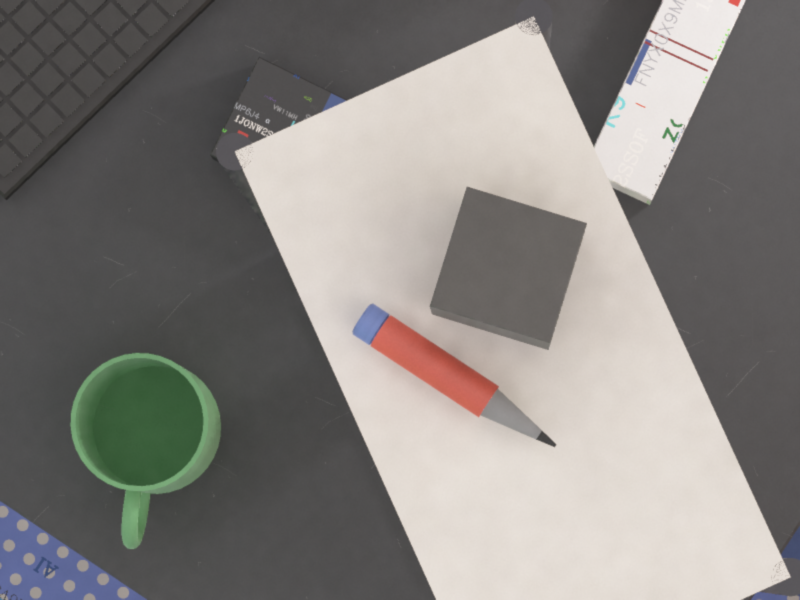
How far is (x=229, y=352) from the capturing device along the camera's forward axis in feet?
7.79

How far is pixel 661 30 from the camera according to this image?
2.35 m

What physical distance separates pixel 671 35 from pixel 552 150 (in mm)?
603

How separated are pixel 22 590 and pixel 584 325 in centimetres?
144.8

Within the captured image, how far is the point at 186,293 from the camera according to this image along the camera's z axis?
237.7cm

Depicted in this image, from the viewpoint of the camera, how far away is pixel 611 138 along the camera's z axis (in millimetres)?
2342

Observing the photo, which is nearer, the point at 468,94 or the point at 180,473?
the point at 468,94

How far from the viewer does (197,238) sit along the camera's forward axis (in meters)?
2.38

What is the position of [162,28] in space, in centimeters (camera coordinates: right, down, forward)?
(-15.6, -17.8, 237.5)

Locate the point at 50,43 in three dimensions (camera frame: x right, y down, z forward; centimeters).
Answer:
(-22.9, -16.8, 237.3)

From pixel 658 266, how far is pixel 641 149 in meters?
0.08

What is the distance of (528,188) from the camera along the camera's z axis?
1.76 m

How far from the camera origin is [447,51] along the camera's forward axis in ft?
7.82

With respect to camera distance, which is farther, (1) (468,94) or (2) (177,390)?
(2) (177,390)

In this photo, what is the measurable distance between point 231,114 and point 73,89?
0.11 m

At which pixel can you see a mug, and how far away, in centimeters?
(144,431), 236.7 centimeters

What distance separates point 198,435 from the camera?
2.37 metres

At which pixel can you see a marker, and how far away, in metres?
(442,371), 1.736 metres
